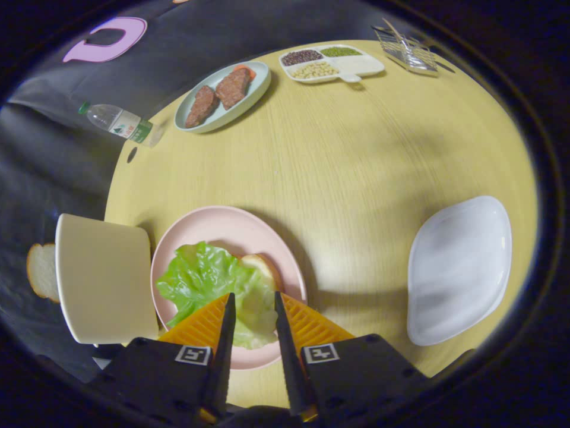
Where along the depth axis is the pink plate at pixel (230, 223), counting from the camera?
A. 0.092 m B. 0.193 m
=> B.
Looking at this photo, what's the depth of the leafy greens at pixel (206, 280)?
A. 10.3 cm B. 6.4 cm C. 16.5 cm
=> C.
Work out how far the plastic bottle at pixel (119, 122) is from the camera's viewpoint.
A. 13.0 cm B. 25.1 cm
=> B.
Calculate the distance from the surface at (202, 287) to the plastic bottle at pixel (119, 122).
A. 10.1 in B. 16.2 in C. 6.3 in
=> B.
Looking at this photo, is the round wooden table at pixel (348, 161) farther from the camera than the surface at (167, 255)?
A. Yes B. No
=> B.
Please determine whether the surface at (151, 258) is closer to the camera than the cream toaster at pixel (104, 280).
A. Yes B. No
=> B.
